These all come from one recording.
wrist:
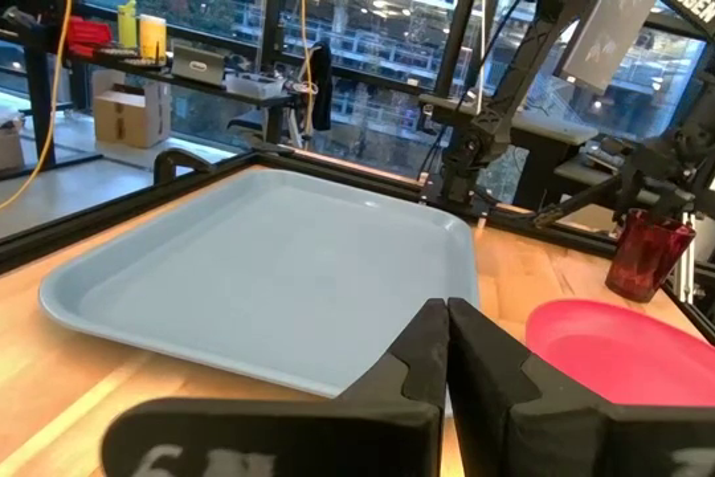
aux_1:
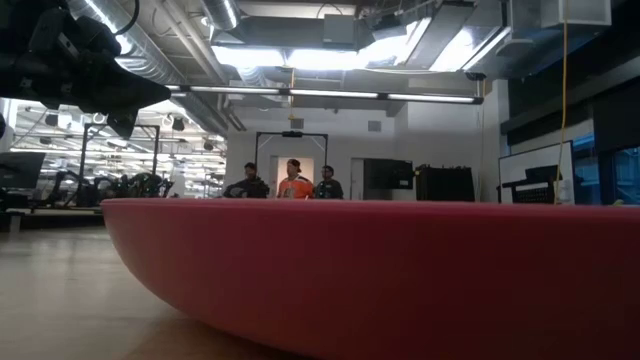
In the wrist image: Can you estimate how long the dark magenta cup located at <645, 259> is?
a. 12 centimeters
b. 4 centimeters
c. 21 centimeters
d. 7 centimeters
a. 12 centimeters
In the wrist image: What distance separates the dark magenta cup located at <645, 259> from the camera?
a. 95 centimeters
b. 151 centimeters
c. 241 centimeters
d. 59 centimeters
d. 59 centimeters
